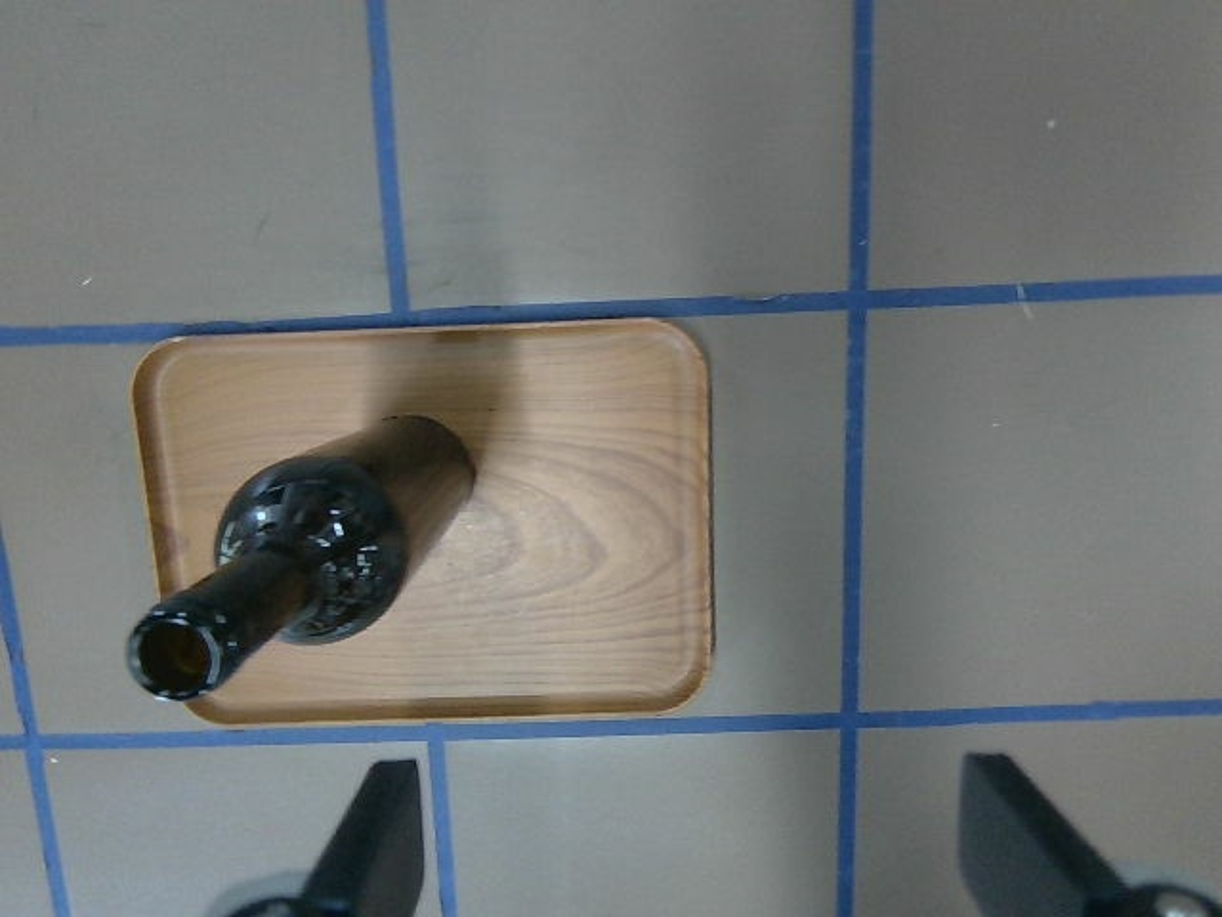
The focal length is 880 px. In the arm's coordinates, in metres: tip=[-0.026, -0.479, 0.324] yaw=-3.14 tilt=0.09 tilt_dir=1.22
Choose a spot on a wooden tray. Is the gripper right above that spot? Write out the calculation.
Wooden tray: at (562, 600)
Where the gripper would land: (656, 455)
Offset right in the picture ≈ -0.054 m
Offset up in the picture ≈ -0.084 m
Picture right, in the arm's axes = (cos(yaw), sin(yaw)) = (cos(-3.14), sin(-3.14)) = (-1.000, -0.002)
Picture up, in the arm's axes = (-sin(yaw), cos(yaw)) = (0.002, -1.000)
Move = offset right * picture right + offset up * picture up = -0.054 * (-1.000, -0.002) + (-0.084) * (0.002, -1.000) = (0.054, 0.084) m
Target = tip + move = (-0.026, -0.479) + (0.054, 0.084) = (0.028, -0.395) m
Length of the move = sqrt(0.054^2 + 0.084^2) = 0.100 m
Lined up (within 0.02 m)? 0.100 >= 0.02, so no
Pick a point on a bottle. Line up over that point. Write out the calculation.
Bottle: at (329, 530)
Where the gripper would land: (656, 455)
Offset right in the picture ≈ -0.122 m
Offset up in the picture ≈ 0.003 m
Picture right, in the arm's axes = (cos(yaw), sin(yaw)) = (cos(-3.14), sin(-3.14)) = (-1.000, -0.002)
Picture up, in the arm's axes = (-sin(yaw), cos(yaw)) = (0.002, -1.000)
Move = offset right * picture right + offset up * picture up = -0.122 * (-1.000, -0.002) + 0.003 * (0.002, -1.000) = (0.122, -0.003) m
Target = tip + move = (-0.026, -0.479) + (0.122, -0.003) = (0.096, -0.482) m
Length of the move = sqrt(0.122^2 + (-0.003)^2) = 0.122 m
Lined up to begin with (within 0.02 m)? 0.122 >= 0.02, so no
